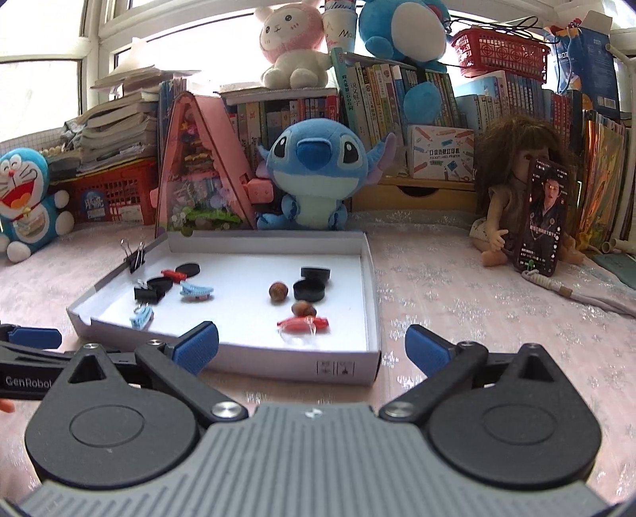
How much distance separates the camera from the phone located at column 542, row 216 in millimetres? 333 millimeters
Let me check the distance from the small binder clip located at column 134, row 254 to the phone located at column 542, row 216. In millimetres, please. 571 millimeters
What is the distance between the camera and the small binder clip located at column 134, row 254 in millimetres? 344 millimeters
